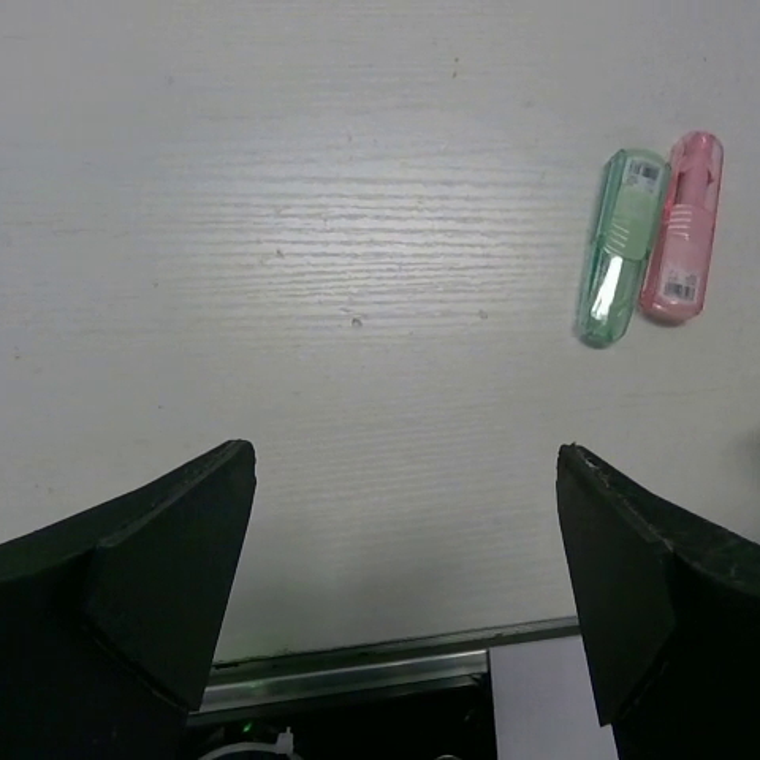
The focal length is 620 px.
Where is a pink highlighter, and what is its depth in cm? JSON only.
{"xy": [680, 230], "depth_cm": 26.8}
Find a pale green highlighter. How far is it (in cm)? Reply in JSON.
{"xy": [615, 250], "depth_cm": 26.4}
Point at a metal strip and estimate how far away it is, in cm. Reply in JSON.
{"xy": [342, 673], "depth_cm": 25.2}
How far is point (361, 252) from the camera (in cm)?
25.9
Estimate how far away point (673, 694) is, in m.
0.08
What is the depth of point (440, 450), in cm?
26.2
